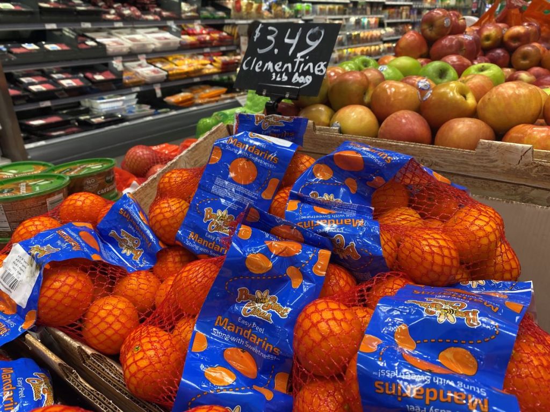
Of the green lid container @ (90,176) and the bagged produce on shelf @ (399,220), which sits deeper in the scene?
the green lid container
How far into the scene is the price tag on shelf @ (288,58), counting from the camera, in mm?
803 mm
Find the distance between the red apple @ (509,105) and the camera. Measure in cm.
76.7 cm
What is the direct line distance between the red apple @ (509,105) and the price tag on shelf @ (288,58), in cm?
32.7 cm
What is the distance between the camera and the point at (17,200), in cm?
68.2 cm
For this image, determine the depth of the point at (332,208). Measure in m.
0.562 m
